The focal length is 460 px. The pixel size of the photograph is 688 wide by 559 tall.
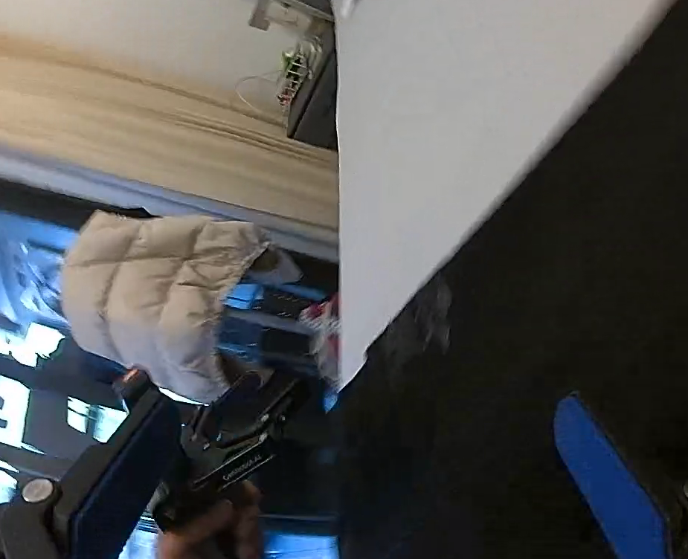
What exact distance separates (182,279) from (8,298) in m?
1.589

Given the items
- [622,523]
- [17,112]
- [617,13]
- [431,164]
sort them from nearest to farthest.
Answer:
[622,523] → [617,13] → [431,164] → [17,112]

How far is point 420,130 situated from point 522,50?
0.189 meters

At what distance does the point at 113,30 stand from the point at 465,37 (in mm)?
1802

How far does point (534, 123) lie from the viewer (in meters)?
0.322

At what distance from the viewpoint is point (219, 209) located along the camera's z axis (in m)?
1.540

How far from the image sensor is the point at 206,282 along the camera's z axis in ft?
3.659

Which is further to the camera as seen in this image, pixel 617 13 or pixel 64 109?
pixel 64 109

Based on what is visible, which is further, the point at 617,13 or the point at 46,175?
the point at 46,175

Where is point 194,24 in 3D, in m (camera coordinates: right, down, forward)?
(-0.643, -1.062, 1.619)

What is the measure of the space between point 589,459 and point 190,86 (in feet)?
6.598

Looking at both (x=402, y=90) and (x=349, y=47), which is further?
(x=349, y=47)

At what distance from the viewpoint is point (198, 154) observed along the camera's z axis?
1582 millimetres

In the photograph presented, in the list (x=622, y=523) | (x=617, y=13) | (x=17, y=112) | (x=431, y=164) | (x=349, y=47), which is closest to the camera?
(x=622, y=523)

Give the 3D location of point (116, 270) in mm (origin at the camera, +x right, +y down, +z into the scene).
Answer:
(-585, -17, 1065)

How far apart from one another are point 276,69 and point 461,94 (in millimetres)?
1589

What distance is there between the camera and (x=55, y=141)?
1334mm

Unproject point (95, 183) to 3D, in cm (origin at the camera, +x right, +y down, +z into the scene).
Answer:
(-88.3, -32.9, 141.0)

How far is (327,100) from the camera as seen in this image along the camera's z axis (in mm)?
1641

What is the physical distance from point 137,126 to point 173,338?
3.069 feet

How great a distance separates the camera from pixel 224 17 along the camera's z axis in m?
1.611

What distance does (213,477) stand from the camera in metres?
0.339

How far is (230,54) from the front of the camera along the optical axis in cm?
173.8
